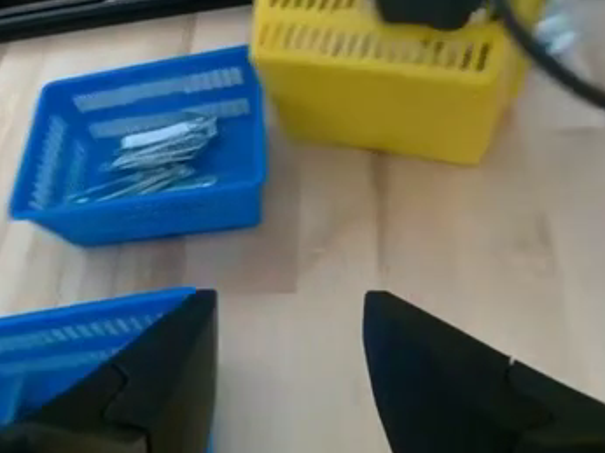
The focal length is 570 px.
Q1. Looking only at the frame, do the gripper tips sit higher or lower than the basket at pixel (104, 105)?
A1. Lower.

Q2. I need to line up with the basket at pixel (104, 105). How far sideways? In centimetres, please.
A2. left: 10.7

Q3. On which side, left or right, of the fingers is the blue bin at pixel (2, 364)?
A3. left

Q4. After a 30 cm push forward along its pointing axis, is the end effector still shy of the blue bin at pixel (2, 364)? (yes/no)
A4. No.

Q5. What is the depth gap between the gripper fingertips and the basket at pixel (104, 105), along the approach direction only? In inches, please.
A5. 11.7

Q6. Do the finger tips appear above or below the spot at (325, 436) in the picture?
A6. Above.

